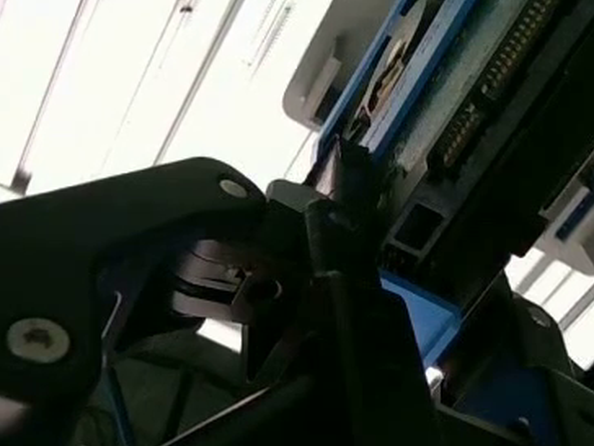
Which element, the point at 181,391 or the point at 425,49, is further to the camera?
the point at 181,391

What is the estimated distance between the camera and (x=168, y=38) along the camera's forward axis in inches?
13.00

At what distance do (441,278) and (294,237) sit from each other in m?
0.030

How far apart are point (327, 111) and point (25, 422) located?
0.274 m

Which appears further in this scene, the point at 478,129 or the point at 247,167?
the point at 247,167

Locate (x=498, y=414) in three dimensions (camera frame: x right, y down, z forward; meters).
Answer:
(0.035, 0.033, 0.109)

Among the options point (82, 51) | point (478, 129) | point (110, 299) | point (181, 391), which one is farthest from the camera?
point (181, 391)

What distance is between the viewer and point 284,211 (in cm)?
12.3

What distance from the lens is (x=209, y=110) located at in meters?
0.345

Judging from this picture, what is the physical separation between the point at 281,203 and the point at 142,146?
0.822ft

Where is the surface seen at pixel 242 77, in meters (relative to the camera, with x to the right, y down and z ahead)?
(-0.027, -0.074, 0.336)

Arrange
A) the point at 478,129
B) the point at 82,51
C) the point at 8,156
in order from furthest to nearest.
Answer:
the point at 8,156 > the point at 82,51 > the point at 478,129

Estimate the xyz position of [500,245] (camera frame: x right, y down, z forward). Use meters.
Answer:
(0.038, 0.004, 0.119)

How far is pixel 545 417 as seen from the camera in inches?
3.68

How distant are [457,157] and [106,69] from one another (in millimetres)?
264

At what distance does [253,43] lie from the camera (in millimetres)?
327

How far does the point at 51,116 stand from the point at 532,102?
0.990ft

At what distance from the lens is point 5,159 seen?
14.54 inches

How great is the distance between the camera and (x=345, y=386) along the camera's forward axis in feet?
0.260

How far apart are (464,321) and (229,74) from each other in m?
0.235

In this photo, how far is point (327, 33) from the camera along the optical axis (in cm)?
31.5

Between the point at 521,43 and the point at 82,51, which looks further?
the point at 82,51

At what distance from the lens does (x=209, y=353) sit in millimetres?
1431
